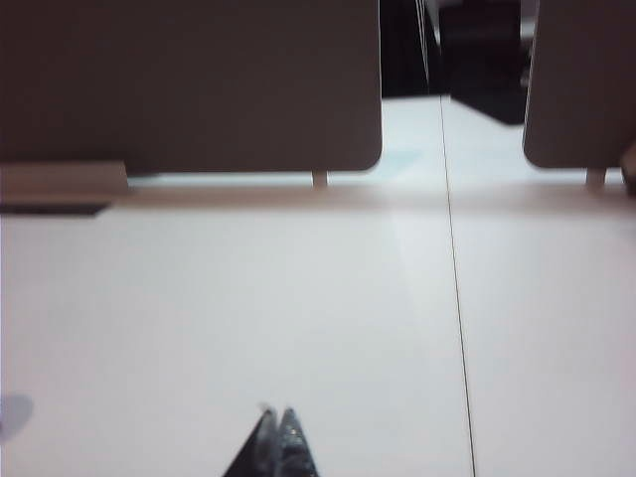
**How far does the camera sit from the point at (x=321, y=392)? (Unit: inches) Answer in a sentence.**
The range from the camera to the point at (x=321, y=392) is 13.0 inches.

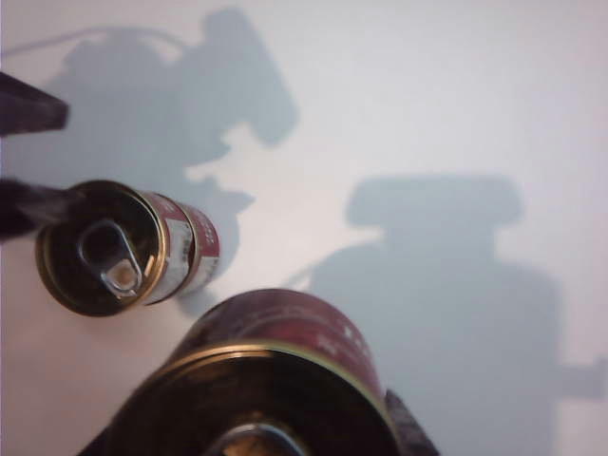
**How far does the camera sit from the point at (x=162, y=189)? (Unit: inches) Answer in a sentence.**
The range from the camera to the point at (x=162, y=189) is 9.8 inches.

